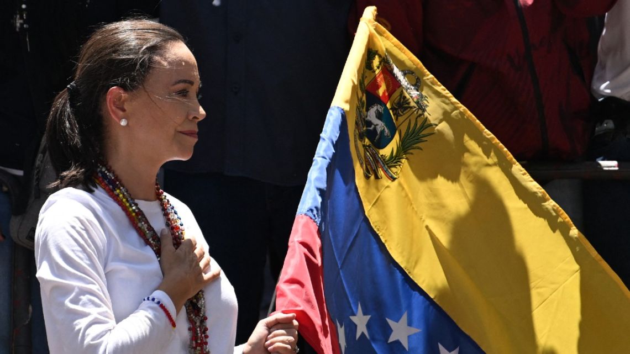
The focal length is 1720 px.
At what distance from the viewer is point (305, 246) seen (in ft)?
15.4

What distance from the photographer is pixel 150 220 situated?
15.1ft

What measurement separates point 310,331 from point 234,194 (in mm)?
2197

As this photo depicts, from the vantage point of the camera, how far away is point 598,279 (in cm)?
571

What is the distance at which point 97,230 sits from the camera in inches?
164

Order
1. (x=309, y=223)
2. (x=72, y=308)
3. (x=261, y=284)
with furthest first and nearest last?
1. (x=261, y=284)
2. (x=309, y=223)
3. (x=72, y=308)

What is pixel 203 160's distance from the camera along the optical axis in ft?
21.9

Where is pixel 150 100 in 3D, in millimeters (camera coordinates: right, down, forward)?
(-431, -201, 4500)

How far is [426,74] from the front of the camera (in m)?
6.12

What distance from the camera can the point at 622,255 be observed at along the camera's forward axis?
6270mm

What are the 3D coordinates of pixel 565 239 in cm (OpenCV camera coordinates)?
(84, 21, 579)

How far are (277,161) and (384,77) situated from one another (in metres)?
0.90

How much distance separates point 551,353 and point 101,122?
1823 millimetres

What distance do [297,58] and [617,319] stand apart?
1818mm

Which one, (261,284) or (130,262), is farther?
(261,284)

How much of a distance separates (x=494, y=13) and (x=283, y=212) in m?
1.17

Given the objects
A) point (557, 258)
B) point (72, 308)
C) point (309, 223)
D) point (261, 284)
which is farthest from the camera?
point (261, 284)

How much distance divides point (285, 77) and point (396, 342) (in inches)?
69.9

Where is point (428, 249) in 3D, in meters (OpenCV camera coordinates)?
(0.37, 0.24, 5.70)

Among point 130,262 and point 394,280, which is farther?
point 394,280

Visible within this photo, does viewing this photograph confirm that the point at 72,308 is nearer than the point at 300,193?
Yes

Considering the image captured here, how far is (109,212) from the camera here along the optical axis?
14.2 feet

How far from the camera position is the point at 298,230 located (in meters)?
4.71
